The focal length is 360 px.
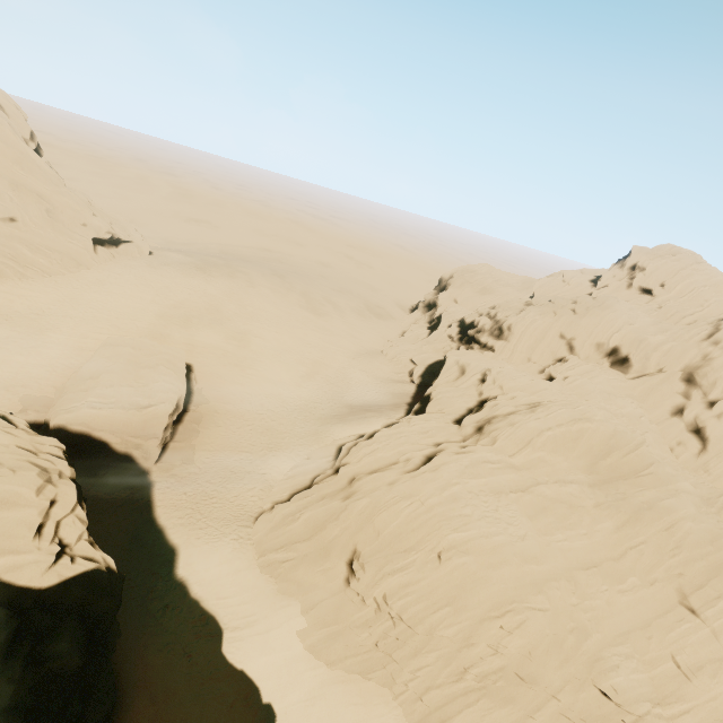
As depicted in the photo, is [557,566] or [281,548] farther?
[281,548]

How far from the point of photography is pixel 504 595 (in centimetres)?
1817

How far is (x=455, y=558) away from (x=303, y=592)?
9700 millimetres

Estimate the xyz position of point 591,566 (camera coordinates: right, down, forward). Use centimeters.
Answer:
(1369, 1221, 2153)

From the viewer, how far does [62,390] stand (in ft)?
88.6

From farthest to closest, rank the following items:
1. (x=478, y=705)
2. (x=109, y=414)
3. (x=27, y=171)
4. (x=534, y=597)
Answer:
(x=27, y=171) > (x=109, y=414) > (x=478, y=705) > (x=534, y=597)

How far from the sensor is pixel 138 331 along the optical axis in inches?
1416

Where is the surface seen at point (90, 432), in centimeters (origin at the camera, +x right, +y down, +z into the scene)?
(-1880, 491, 2512)

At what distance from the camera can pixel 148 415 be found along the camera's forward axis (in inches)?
1059

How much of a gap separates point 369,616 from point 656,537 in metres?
18.5

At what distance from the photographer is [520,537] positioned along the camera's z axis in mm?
19812

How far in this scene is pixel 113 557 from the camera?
71.6 ft

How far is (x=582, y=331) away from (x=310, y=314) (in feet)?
116

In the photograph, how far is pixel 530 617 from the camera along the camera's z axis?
1802cm

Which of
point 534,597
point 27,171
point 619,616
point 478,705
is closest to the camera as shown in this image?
point 534,597

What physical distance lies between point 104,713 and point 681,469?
39264mm

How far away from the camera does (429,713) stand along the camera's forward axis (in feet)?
64.3

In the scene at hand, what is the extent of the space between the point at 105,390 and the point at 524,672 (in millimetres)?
31431

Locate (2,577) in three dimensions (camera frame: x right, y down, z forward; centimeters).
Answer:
(-1173, 707, 1182)

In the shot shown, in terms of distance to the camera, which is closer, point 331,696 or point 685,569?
point 331,696

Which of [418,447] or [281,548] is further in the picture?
[418,447]

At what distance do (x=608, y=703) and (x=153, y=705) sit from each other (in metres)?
23.3

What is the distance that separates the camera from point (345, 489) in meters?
24.7
